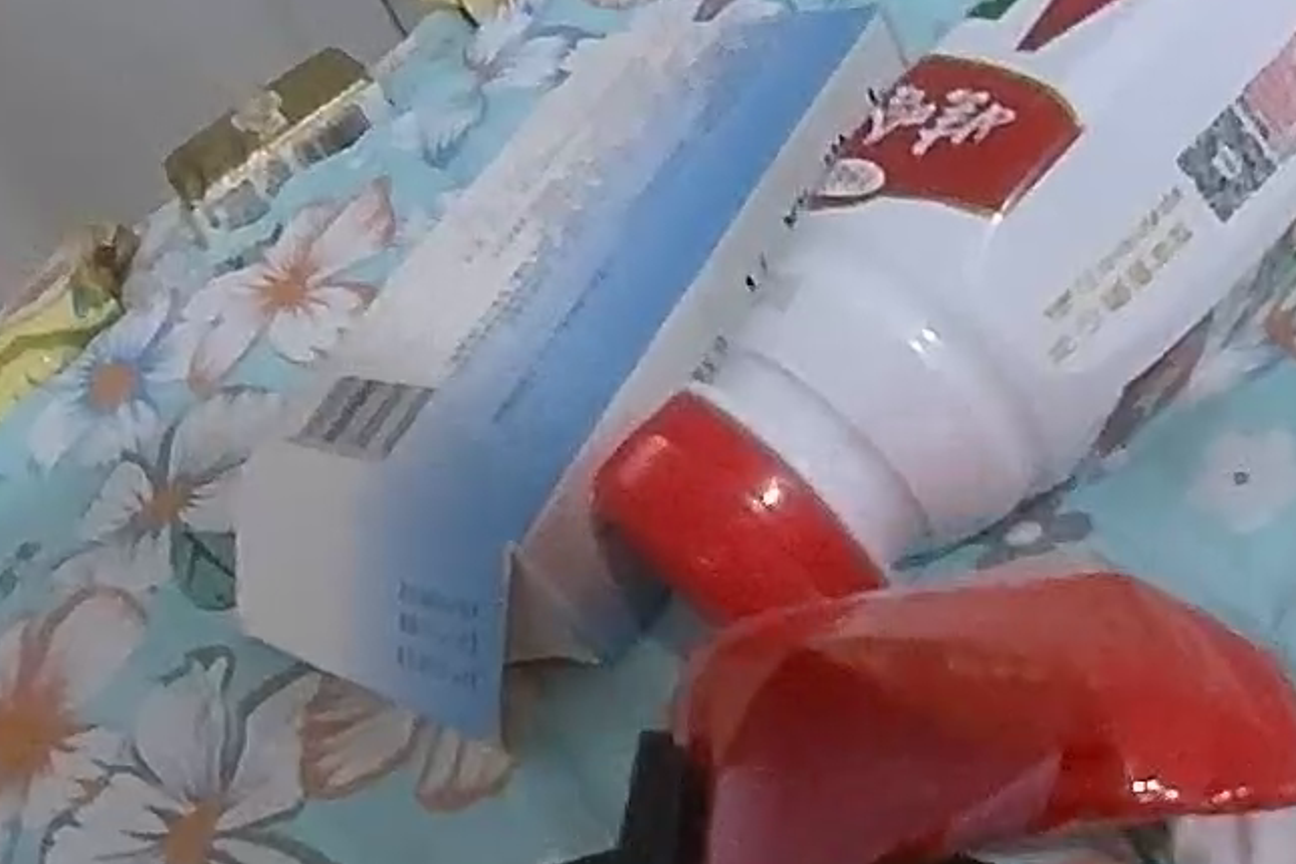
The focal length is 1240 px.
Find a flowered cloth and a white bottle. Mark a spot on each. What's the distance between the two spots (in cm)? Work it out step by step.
Flowered cloth: at (25, 826), depth ≈ 20.8 cm
White bottle: at (1098, 155), depth ≈ 15.4 cm
Gap across the image ≈ 21.9 cm
Depth gap = 20.8 - 15.4 = 5.4 cm
Total distance = √(gap across the image² + depth gap²) = √(21.9² + 5.4²) = 22.6 cm
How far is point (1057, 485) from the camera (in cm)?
17.9
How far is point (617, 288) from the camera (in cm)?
20.0
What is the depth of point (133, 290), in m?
0.362
